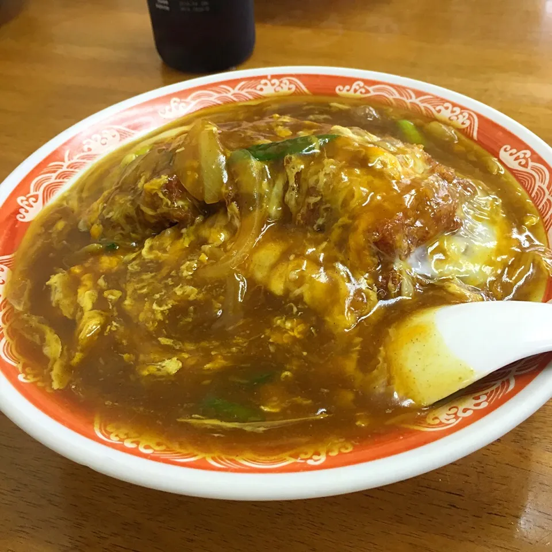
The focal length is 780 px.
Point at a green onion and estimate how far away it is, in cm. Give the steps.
Location: (290, 146)
Opposite edges: (251, 154), (336, 137)
Span in pixels = sqrt((336 - 251)^2 + (154 - 137)^2) = 87 px
Physical span: about 4.2 cm
Distance = focal length * physical span / span in pixels = 780 * 4.2 / 87 = 37.7 cm
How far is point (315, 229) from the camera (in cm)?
36.6
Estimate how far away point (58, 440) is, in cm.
30.6
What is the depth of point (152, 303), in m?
0.373
